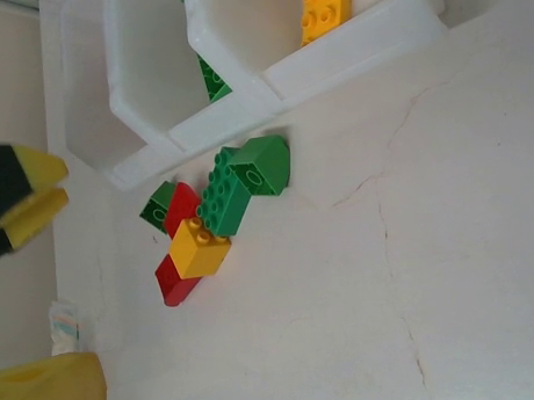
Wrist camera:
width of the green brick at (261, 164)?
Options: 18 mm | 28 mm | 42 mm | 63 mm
42 mm
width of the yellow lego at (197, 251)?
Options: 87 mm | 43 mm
43 mm
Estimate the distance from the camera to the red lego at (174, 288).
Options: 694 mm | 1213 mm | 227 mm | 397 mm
397 mm
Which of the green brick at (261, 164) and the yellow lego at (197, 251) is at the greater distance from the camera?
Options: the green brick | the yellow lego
the yellow lego
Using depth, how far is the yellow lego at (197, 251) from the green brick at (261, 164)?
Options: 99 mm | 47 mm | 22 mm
99 mm
